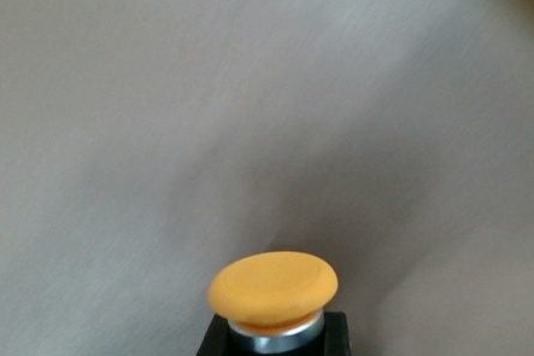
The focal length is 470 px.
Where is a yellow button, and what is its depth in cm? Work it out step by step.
Location: (268, 291)
Opposite edges: (209, 290), (335, 290)
Apparent size = 335 − 209 = 126 px
Real size ≈ 3.7 cm
Distance = focal length × real size / apparent size = 470 × 3.7 / 126 = 13.8 cm
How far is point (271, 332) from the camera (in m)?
0.126
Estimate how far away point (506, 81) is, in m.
0.161
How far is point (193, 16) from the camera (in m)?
0.161
